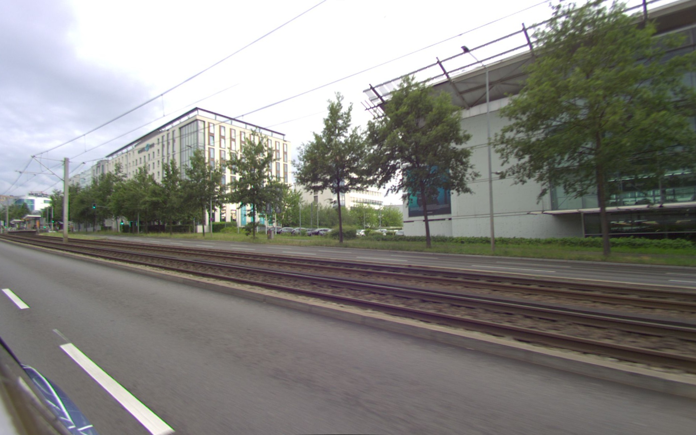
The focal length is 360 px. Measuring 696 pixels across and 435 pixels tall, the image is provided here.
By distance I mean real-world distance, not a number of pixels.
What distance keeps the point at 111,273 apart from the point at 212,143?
73754mm

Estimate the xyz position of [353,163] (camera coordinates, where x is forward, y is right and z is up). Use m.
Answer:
(29.04, 0.89, 4.13)

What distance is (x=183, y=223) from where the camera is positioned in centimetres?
7078

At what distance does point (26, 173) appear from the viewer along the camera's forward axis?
30.5 meters

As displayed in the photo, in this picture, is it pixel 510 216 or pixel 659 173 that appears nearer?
pixel 659 173

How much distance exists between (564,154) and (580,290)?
12.2 metres

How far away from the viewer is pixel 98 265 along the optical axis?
43.9 ft

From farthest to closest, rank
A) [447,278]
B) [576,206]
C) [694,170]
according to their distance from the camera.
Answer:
[576,206]
[694,170]
[447,278]

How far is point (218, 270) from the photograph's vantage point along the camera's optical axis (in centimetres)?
1241

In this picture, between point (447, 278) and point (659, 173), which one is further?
point (659, 173)

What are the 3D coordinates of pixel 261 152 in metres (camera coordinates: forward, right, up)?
(40.23, -9.05, 6.93)

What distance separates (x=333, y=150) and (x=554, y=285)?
969 inches

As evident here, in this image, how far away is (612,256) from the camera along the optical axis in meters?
17.7

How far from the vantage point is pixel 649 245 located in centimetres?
2225

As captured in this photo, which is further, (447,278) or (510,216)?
(510,216)

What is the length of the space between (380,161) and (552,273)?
14.2 m

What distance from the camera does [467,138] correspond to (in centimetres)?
2302

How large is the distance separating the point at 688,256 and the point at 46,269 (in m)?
26.6

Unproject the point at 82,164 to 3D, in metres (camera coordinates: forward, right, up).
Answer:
(33.43, -24.07, 4.66)

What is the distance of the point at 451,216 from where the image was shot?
4125 centimetres

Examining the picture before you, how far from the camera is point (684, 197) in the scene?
26.1m

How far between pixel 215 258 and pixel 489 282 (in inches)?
473

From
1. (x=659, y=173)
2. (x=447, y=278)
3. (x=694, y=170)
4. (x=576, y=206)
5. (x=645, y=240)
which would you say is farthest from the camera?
(x=576, y=206)
